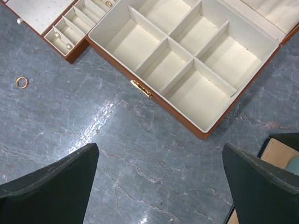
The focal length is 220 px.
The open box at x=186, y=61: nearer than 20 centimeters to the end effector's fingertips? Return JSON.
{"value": false}
